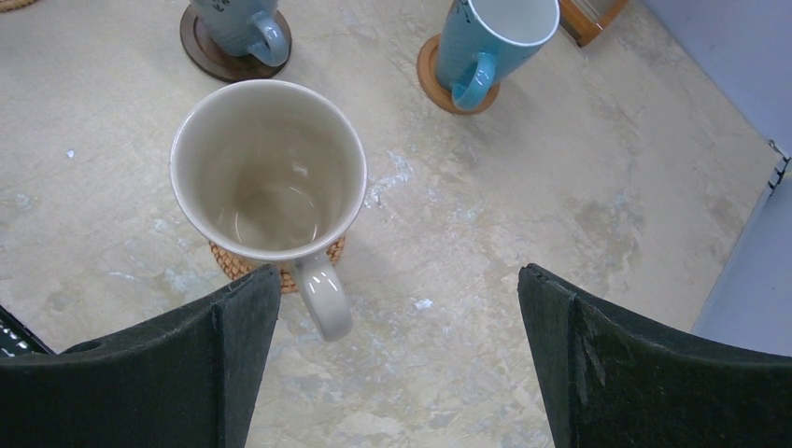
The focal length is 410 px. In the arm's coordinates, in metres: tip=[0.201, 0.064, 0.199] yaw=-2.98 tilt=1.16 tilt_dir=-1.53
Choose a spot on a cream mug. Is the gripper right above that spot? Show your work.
Cream mug: pixel (268, 158)
Where the gripper would land: (340, 306)
Offset right in the image ~ -0.059 m
Offset up in the image ~ 0.089 m
Image right, in the arm's axes = (cos(yaw), sin(yaw)) = (cos(-2.98), sin(-2.98)) = (-0.987, -0.161)
Image up, in the arm's axes = (-sin(yaw), cos(yaw)) = (0.161, -0.987)
Move = offset right * image right + offset up * image up = -0.059 * (-0.987, -0.161) + 0.089 * (0.161, -0.987) = (0.073, -0.078) m
Goal = tip + move = (0.201, 0.064) + (0.073, -0.078) = (0.274, -0.014) m
Length of the move = sqrt(0.073**2 + (-0.078)**2) = 0.107 m
Lined up (within 0.02 m)? 0.107 >= 0.02, so no
